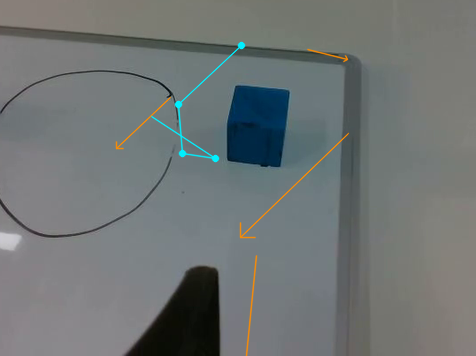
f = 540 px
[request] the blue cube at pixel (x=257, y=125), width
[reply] 5 cm
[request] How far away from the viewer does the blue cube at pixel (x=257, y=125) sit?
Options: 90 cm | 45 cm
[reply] 45 cm
